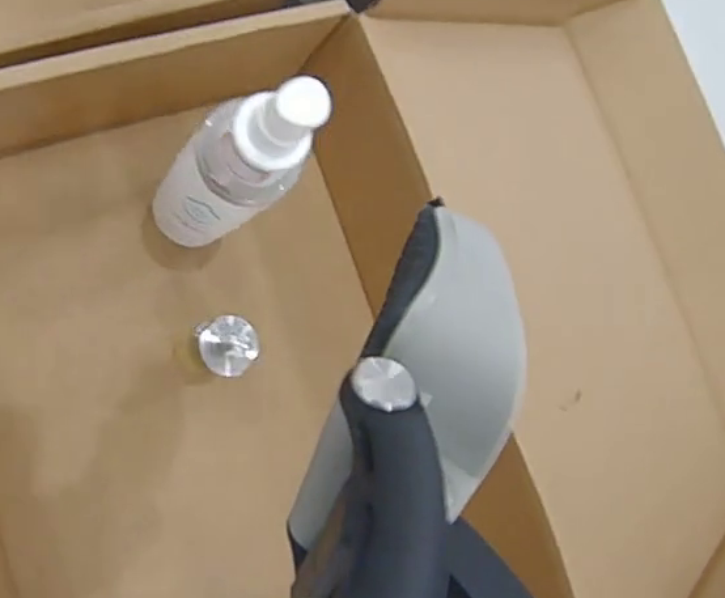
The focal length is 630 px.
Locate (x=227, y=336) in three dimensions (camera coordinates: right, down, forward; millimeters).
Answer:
(-58, 17, 268)

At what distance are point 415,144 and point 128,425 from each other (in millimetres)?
179

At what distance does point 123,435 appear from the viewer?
27.5 cm

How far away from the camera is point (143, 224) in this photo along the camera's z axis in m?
0.287

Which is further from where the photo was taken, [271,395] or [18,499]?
[271,395]

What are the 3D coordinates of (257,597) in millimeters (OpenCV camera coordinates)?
(-48, 138, 299)

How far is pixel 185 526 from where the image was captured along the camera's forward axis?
0.936ft

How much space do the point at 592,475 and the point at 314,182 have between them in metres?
0.185

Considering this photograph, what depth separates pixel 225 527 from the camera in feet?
0.966

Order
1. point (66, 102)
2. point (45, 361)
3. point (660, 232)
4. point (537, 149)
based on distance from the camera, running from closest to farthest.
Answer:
point (66, 102) → point (45, 361) → point (537, 149) → point (660, 232)

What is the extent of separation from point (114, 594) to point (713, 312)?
0.381 metres

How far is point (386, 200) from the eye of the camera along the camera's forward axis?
30.5 cm

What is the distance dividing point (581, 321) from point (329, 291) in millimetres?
123

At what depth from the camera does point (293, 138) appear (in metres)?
0.185

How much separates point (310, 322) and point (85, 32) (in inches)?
6.87

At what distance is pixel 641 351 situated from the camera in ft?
1.271

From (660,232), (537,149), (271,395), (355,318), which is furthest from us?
(660,232)

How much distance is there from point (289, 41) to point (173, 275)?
0.122m

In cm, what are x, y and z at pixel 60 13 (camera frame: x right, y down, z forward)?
(-14.7, -14.4, 27.6)

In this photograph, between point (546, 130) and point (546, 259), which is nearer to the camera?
point (546, 259)

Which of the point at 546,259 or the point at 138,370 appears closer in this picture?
the point at 138,370

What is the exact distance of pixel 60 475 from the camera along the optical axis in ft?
0.855

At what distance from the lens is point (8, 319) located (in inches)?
10.04
